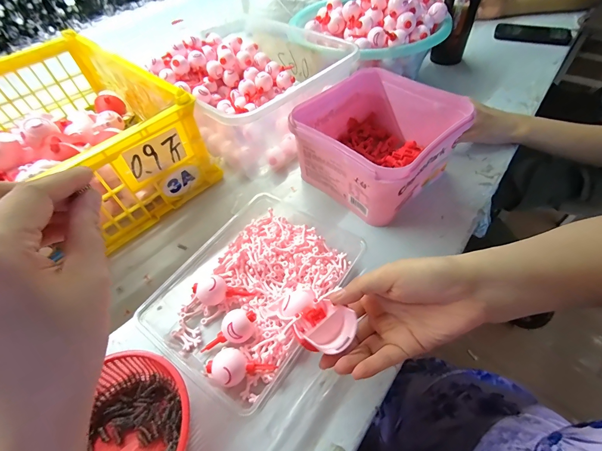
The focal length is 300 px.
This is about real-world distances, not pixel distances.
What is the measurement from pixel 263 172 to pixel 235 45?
0.341 metres

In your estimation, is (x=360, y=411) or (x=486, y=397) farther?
(x=486, y=397)

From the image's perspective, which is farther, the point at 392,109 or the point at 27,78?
the point at 27,78

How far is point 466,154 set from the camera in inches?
19.29

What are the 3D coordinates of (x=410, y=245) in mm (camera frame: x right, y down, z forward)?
(149, 27, 404)

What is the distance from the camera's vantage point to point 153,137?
15.44 inches

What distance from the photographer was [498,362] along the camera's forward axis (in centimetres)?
96.6

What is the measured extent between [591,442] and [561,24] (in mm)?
908

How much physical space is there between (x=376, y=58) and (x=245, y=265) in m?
0.431

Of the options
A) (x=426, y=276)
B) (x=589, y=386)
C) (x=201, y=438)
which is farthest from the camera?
(x=589, y=386)

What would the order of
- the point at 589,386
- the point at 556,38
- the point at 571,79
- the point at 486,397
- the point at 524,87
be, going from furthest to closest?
the point at 571,79 → the point at 589,386 → the point at 556,38 → the point at 524,87 → the point at 486,397

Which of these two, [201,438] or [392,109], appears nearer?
[201,438]

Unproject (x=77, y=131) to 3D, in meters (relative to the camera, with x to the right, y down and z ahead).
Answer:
(-0.351, -0.148, 0.468)

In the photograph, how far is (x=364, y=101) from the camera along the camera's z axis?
50.8 cm

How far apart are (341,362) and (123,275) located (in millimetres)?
325

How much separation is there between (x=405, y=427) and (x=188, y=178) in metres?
0.507

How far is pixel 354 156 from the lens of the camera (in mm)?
351

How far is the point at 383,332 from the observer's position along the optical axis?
0.262m

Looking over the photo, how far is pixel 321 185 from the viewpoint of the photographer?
45.9 centimetres

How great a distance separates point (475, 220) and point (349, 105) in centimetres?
26.7

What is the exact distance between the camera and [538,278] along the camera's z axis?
234 mm

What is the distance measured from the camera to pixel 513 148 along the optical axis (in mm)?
493

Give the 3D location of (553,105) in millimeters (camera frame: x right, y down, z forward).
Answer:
(701, -333, 826)
